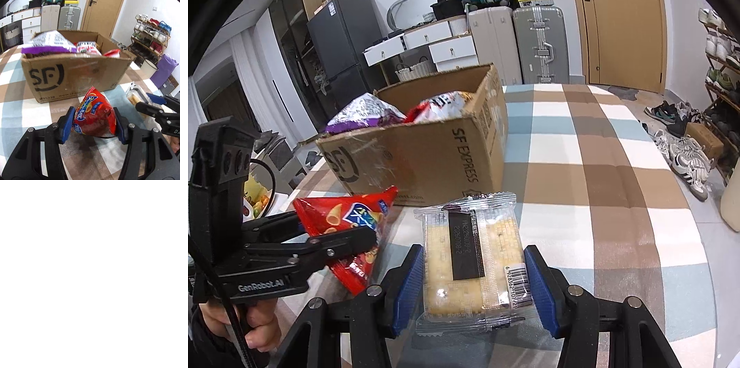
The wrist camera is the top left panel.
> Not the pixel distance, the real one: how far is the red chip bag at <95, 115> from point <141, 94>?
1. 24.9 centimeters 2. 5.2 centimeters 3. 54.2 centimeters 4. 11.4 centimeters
4
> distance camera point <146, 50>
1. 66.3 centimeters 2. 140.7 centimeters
2
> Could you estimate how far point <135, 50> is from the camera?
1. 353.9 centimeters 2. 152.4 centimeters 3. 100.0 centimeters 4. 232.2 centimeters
2
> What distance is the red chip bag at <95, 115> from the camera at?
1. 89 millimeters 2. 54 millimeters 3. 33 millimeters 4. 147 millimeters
1
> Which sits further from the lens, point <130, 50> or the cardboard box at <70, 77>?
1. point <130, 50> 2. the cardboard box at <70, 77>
1
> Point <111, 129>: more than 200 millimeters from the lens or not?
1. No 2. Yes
1
